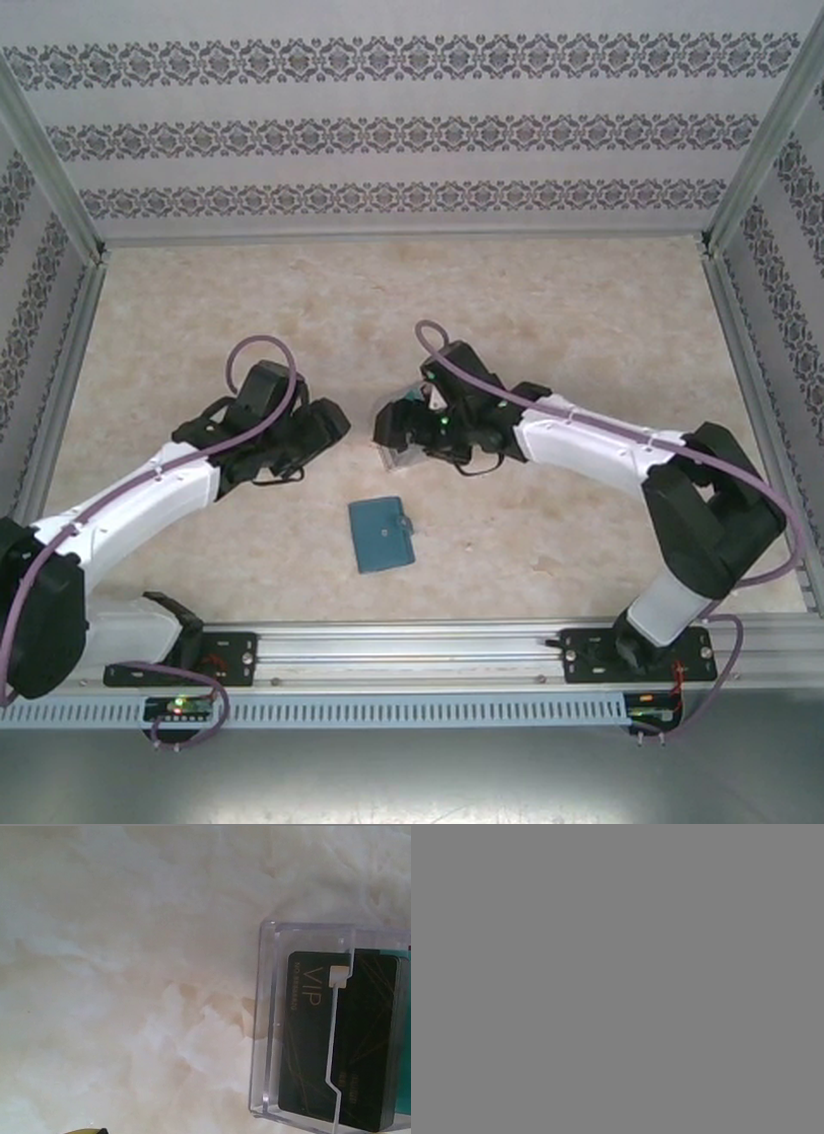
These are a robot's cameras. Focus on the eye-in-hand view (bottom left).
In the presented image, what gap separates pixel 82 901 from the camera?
16.4 cm

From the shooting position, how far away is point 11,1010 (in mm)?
154

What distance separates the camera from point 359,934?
247 mm

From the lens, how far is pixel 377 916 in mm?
254

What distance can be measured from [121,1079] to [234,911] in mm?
96

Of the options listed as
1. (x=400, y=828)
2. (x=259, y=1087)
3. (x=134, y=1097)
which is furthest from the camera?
(x=400, y=828)

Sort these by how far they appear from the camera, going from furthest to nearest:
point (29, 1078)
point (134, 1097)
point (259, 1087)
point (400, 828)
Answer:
point (400, 828)
point (259, 1087)
point (134, 1097)
point (29, 1078)

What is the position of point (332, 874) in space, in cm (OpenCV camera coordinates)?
(7.4, -6.1, 23.1)

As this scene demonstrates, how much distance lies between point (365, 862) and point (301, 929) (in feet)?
0.220

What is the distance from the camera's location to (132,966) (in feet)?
0.578

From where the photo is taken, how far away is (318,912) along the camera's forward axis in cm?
22.8

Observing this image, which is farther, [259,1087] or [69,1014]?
[259,1087]

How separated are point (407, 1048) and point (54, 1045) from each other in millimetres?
170

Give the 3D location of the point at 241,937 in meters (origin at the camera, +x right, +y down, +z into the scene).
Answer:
(0.018, -0.021, 0.203)

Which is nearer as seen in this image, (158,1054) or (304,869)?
(158,1054)

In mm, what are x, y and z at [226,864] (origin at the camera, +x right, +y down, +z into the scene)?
(11, -56, 196)

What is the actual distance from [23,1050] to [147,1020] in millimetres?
52

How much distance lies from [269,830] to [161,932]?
0.080 meters

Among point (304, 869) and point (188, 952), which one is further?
point (304, 869)

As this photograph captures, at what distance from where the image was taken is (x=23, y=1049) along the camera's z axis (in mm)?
157

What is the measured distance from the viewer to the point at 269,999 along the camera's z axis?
8.46 inches

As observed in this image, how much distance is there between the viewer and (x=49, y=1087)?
16.2 cm

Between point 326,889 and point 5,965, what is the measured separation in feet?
0.557
